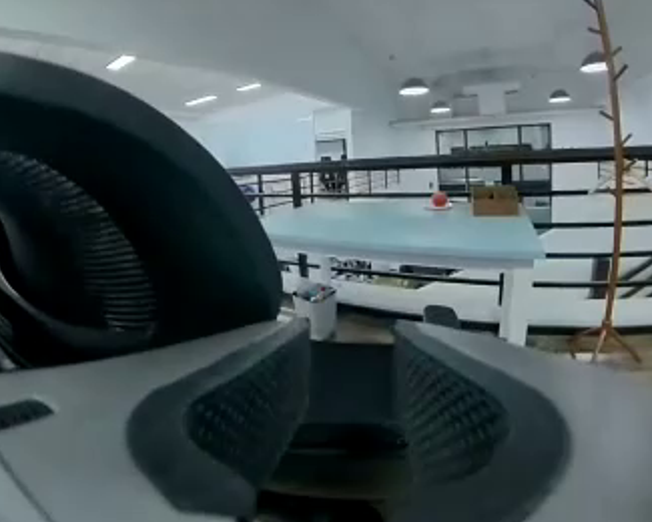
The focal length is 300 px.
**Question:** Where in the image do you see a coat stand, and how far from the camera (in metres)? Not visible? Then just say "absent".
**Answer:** [618, 173], 0.94 meters

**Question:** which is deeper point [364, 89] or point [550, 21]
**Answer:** point [364, 89]

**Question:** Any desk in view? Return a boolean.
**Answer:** true

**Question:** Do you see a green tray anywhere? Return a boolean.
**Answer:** false

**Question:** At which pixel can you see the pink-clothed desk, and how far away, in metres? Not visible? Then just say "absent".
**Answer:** absent

